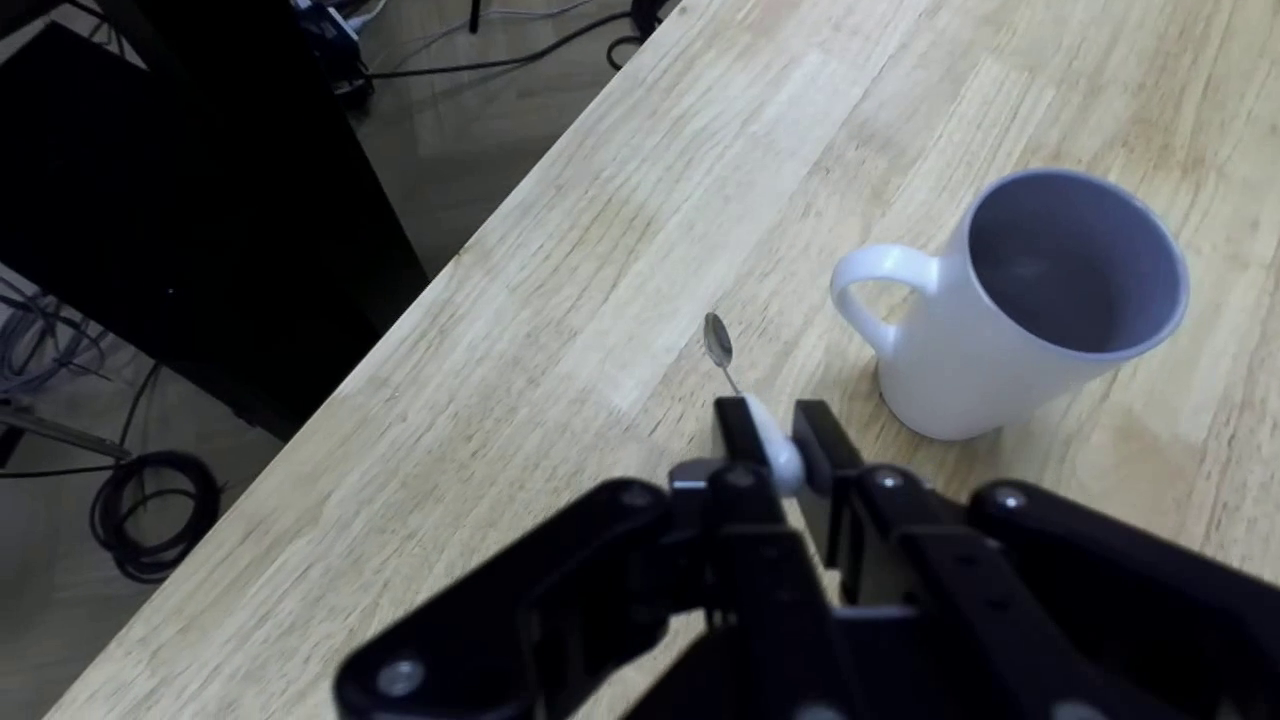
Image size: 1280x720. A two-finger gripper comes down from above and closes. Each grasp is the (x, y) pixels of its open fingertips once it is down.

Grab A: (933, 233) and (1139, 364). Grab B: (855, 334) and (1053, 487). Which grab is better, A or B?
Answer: A

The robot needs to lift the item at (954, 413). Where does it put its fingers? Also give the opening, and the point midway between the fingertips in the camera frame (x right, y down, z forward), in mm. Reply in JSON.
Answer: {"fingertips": [[947, 216], [1138, 364]], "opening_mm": 90, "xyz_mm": [156, -30, 289]}

